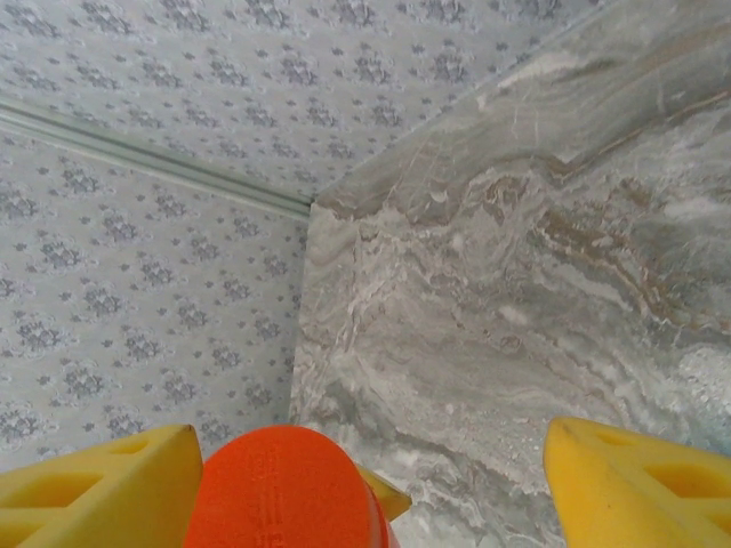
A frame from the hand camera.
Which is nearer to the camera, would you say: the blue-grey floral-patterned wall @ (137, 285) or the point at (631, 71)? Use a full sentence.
In the depth comparison of the blue-grey floral-patterned wall @ (137, 285) and the point at (631, 71), the closer one is the point at (631, 71).
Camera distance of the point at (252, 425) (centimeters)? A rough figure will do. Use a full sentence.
Looking through the camera, the point at (252, 425) is about 74 cm away.
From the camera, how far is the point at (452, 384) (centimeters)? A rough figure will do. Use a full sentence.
The point at (452, 384) sits 44 cm from the camera.
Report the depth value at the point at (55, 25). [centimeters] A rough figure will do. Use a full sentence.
In camera coordinates, the point at (55, 25) has a depth of 48 cm.
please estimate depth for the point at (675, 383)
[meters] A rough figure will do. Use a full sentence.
From where the picture was taken, the point at (675, 383) is about 0.28 m away.
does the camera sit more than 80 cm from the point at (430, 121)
Nope
